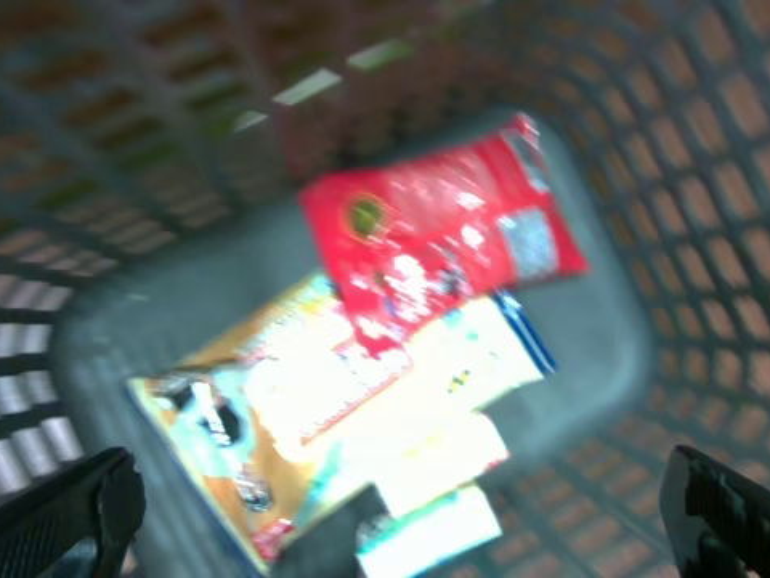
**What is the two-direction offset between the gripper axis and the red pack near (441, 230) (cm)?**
right by 2.4cm, down by 3.3cm

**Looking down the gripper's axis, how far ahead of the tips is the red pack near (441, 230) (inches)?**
8.8in

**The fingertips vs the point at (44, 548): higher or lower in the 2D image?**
higher

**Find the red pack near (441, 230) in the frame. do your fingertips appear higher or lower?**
lower

